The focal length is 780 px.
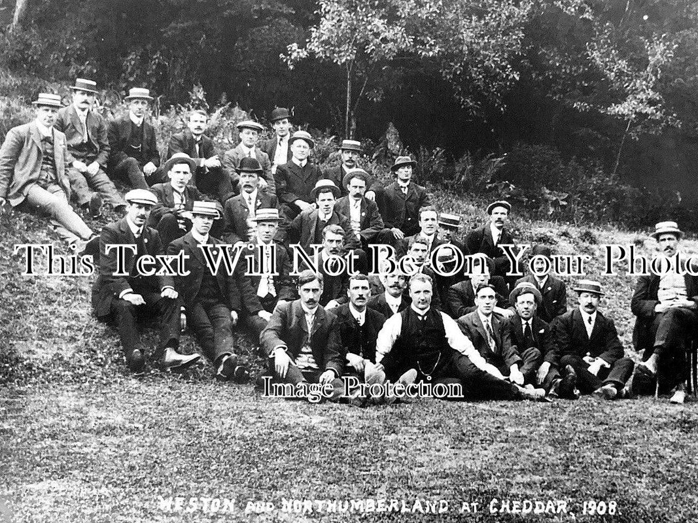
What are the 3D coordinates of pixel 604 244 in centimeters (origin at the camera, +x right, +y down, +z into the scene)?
(229, -15, 701)

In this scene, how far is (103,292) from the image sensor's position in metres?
6.34

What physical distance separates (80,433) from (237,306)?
1.56 m

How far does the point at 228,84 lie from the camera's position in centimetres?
741

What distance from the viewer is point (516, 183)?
24.0 ft

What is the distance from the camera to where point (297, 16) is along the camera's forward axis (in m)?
7.30

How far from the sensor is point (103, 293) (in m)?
6.33

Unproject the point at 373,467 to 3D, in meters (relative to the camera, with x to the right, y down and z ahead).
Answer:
(0.19, 1.58, 6.03)

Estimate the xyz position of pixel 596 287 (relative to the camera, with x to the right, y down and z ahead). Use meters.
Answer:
(2.08, 0.22, 6.56)

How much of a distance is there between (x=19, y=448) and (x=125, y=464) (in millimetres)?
868

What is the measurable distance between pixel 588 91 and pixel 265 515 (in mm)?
4795

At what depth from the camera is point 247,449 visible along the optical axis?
6064mm

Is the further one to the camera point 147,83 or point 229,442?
point 147,83

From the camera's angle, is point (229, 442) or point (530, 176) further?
point (530, 176)

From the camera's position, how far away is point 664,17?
291 inches

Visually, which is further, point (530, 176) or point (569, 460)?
point (530, 176)

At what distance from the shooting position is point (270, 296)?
254 inches

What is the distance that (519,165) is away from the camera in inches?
290

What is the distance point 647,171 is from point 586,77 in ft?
3.50

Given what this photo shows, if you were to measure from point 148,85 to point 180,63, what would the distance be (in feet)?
1.20

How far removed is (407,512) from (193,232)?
277 centimetres
